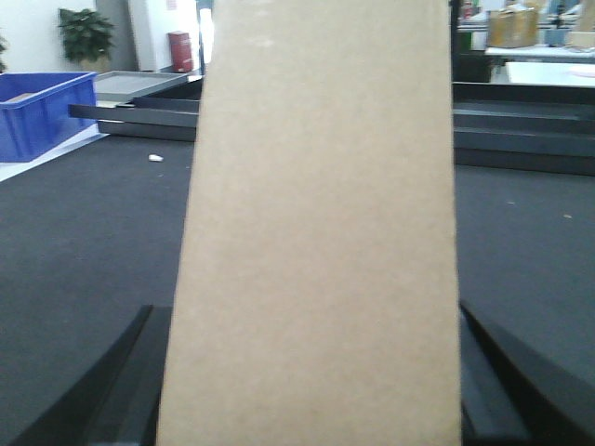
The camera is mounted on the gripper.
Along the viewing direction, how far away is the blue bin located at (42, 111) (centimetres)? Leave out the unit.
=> 122.3
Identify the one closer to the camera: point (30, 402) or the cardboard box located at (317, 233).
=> cardboard box located at (317, 233)
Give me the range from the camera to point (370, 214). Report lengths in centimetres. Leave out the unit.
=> 8.2
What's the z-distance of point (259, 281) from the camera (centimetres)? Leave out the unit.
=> 8.2
